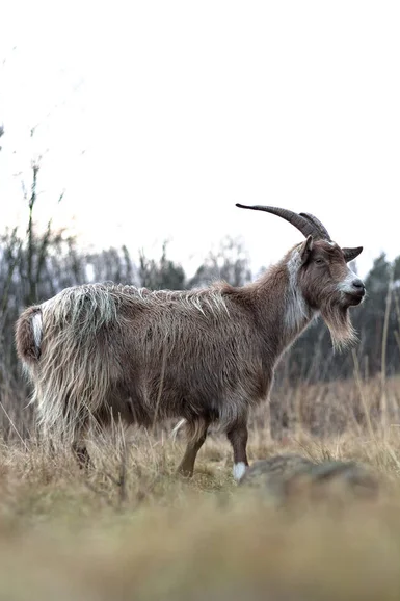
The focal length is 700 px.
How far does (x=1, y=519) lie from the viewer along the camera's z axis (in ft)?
8.96

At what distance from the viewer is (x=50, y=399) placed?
5078 mm

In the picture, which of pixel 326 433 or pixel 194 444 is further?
pixel 326 433

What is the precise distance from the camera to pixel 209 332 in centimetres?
538

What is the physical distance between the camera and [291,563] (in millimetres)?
1911

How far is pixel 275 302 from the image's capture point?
5.76m

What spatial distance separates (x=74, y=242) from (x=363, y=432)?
20.8 feet

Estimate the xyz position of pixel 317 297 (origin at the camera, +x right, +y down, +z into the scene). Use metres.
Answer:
(0.97, -0.02, 5.76)

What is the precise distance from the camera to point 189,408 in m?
5.33

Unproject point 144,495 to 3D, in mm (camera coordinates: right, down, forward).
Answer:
(-256, 906, 3243)

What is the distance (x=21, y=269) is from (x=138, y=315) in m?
5.30

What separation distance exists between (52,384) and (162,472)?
57.0 inches

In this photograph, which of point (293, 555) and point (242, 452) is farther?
point (242, 452)

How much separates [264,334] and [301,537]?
3499 millimetres

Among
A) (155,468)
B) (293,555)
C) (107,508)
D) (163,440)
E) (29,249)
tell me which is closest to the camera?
(293,555)

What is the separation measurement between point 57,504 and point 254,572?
141 cm

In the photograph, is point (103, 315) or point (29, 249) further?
point (29, 249)

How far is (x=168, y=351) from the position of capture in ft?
17.1

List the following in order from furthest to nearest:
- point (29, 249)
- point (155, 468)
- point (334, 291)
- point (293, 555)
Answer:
point (29, 249) > point (334, 291) > point (155, 468) > point (293, 555)

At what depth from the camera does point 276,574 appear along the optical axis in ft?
6.12

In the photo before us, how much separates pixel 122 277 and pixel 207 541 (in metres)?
14.9

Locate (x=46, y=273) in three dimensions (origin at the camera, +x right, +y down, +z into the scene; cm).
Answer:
(-402, -69, 1825)

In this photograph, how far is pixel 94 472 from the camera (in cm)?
382
